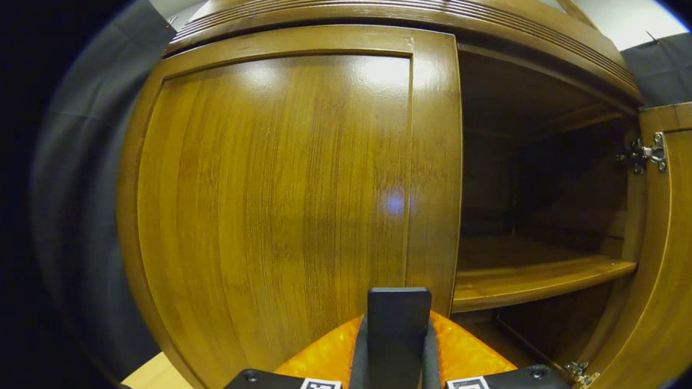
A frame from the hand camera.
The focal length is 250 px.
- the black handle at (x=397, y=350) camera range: 3.7 inches
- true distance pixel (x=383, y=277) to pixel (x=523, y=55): 9.1 inches
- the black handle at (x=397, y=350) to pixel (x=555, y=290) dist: 5.0 inches
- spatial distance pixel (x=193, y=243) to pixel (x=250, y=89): 4.5 inches
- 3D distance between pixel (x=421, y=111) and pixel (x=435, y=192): 2.2 inches
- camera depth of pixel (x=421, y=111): 5.1 inches
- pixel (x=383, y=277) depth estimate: 5.0 inches
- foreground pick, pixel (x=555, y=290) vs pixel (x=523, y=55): Pixel (x=555, y=290)
